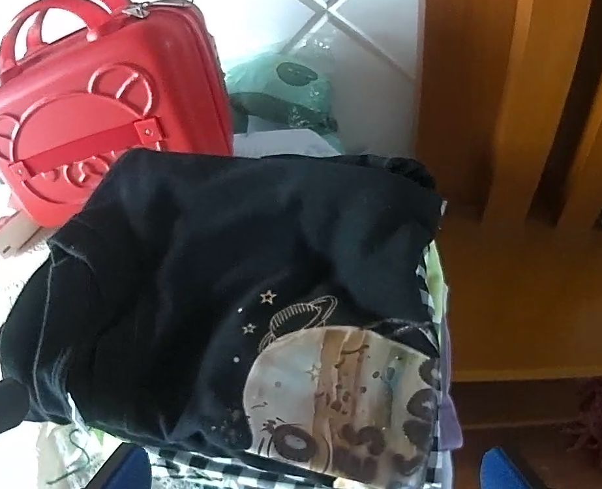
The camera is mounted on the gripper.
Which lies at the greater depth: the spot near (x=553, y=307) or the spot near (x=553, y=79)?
the spot near (x=553, y=307)
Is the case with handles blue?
No, the case is red.
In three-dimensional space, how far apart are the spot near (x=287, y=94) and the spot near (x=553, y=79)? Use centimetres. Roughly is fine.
approx. 37 centimetres
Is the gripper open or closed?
Open
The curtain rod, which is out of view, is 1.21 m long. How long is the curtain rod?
1.21 m
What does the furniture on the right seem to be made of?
Wood
